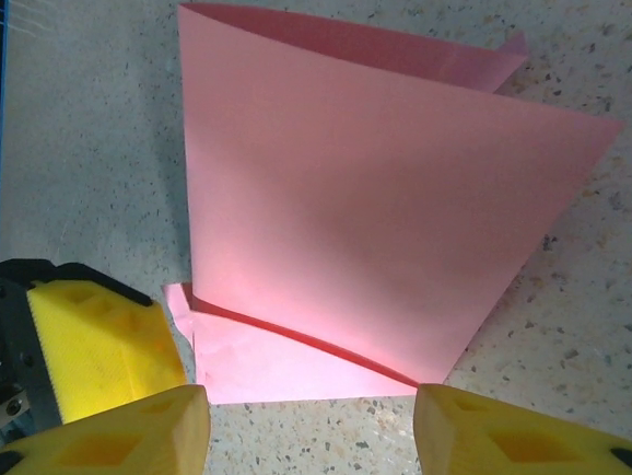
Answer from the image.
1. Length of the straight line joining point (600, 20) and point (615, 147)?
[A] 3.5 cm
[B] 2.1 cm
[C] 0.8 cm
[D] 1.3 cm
A
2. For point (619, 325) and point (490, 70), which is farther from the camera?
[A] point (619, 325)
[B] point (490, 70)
B
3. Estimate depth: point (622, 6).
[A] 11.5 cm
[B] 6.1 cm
A
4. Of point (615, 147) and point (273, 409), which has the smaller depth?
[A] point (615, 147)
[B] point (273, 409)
A
